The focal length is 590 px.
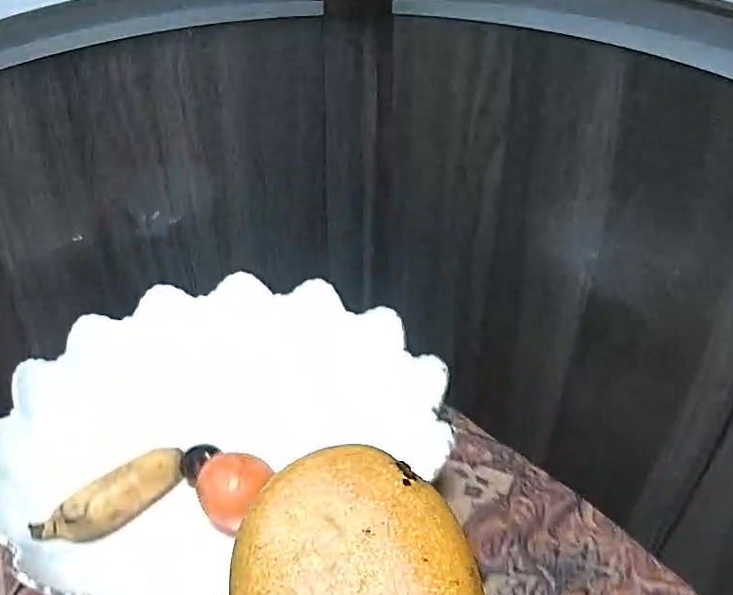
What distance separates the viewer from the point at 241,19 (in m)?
0.43

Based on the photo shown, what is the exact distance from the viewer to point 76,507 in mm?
291

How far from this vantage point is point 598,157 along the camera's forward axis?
31.8 centimetres

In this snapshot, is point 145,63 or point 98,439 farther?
point 145,63

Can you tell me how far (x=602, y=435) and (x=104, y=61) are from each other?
0.45 metres

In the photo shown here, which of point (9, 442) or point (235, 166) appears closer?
point (9, 442)

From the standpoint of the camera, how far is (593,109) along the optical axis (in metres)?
0.31

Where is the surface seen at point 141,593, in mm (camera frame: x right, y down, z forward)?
(-122, 151, 266)

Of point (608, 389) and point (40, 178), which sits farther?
point (40, 178)

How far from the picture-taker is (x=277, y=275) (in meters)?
0.56

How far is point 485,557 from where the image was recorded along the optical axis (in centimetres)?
29.7

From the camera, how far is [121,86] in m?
0.41

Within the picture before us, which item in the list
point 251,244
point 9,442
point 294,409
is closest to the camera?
point 9,442

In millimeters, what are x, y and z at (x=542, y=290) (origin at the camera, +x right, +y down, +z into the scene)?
(118, -8, 388)

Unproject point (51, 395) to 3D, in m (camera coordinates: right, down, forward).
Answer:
(-0.213, 0.056, 0.355)

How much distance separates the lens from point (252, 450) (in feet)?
1.21

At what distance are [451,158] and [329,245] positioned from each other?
17.5cm

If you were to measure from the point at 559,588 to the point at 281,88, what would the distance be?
0.43m

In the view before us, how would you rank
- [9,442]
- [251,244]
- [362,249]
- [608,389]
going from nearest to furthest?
[9,442] < [608,389] < [251,244] < [362,249]

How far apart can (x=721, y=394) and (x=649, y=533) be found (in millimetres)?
119

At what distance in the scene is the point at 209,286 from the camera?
52.2 centimetres

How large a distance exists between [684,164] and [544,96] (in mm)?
105

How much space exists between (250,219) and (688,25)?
38.5 cm
